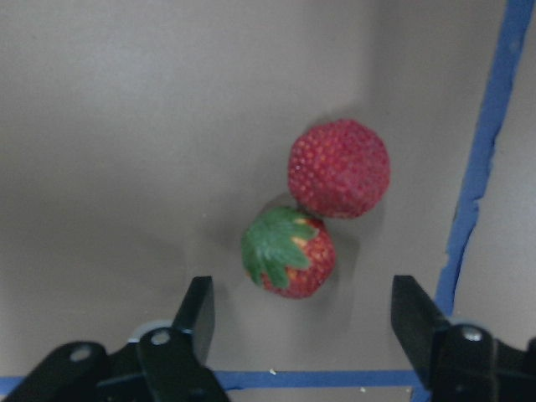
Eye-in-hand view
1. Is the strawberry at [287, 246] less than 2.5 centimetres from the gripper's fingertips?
No.
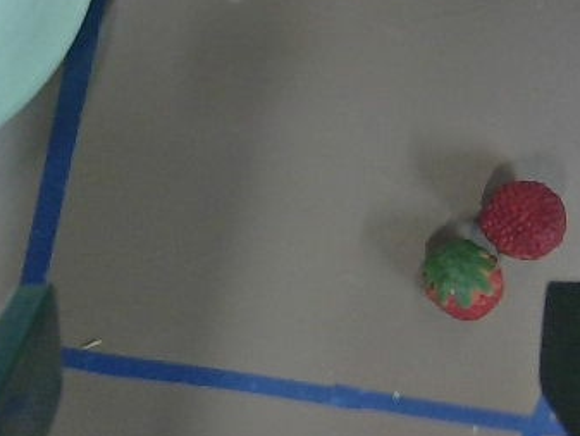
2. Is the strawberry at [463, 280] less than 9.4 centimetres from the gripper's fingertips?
No.
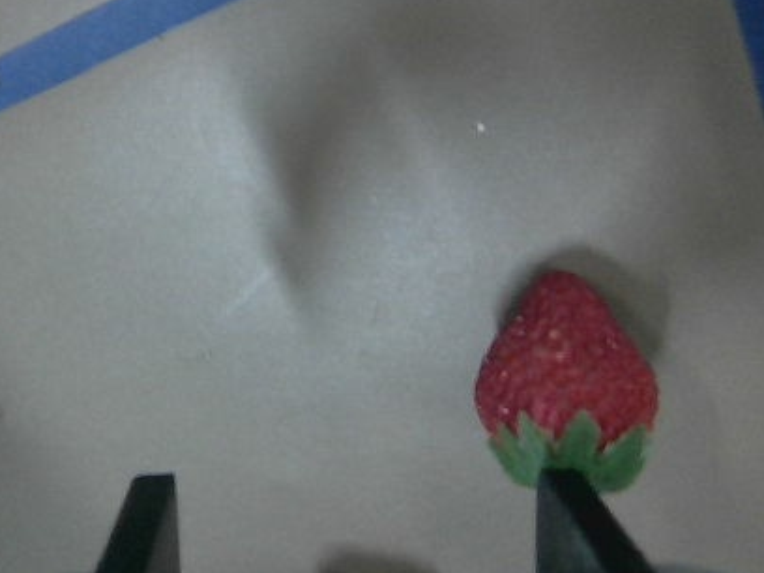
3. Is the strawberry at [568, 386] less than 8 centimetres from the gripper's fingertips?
Yes.
